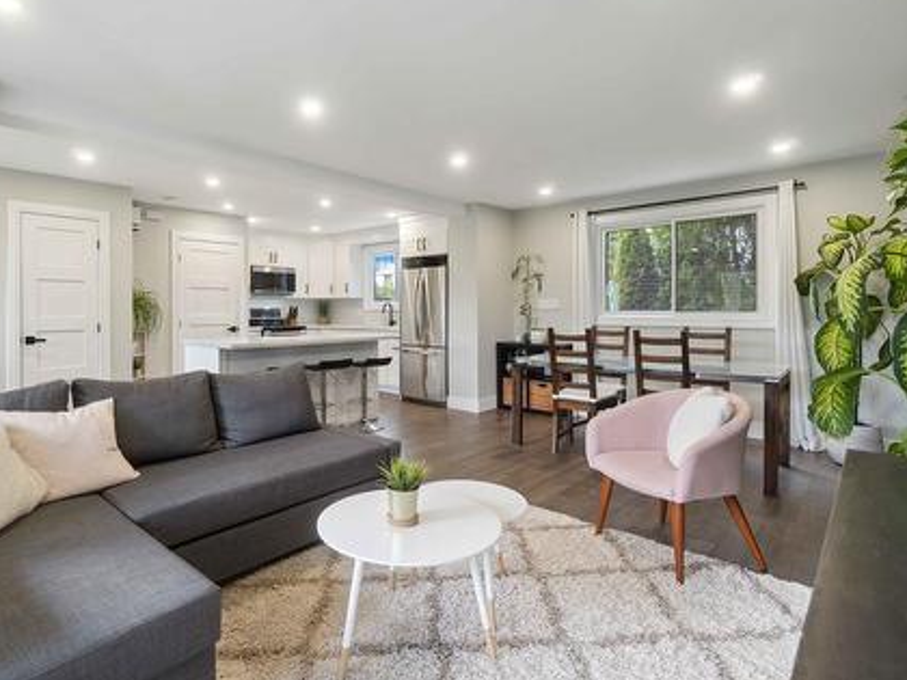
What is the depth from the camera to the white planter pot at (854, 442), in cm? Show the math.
Edges: (826, 451), (882, 432)
Real size across the line of sight ≈ 40.6 cm
Size in pixels = √((882 − 826)² + (451 − 432)²) = 59 px
Focal length ≈ 510 px
Distance = focal length × real size ÷ size in pixels = 510 × 40.6 ÷ 59 = 350.9 cm
